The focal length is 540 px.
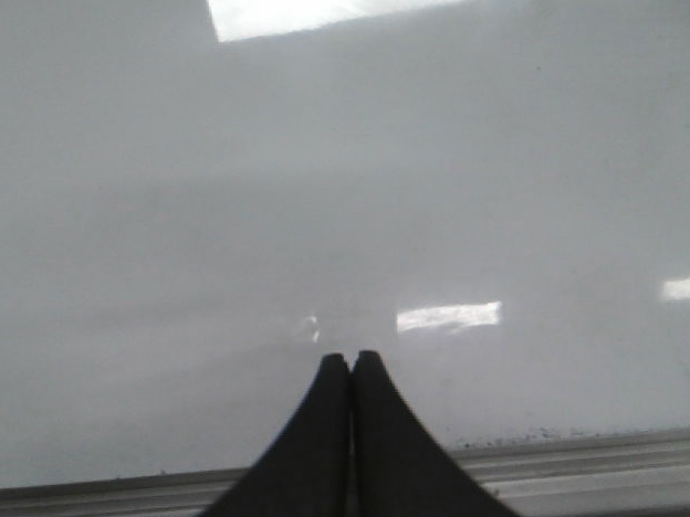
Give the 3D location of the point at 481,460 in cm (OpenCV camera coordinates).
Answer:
(6.8, 10.1, 27.4)

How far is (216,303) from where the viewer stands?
0.840 ft

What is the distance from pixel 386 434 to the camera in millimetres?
81

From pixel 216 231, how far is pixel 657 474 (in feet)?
0.796

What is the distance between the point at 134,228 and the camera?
0.251m

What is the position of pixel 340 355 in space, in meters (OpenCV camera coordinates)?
(-0.001, 0.020, 0.110)

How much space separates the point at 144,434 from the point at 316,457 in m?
0.220

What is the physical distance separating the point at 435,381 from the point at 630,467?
0.104 metres

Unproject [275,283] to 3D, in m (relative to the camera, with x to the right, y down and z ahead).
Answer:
(-0.032, 0.012, 0.254)

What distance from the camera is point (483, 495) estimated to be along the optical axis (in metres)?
0.066

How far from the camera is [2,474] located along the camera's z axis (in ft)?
0.877

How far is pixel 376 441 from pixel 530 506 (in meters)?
0.223

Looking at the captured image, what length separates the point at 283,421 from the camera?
0.876ft

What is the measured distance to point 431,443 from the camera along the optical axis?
79 millimetres

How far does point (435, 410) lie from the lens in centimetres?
27.2

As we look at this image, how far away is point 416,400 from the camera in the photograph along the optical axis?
0.271 meters

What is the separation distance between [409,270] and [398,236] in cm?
1.7
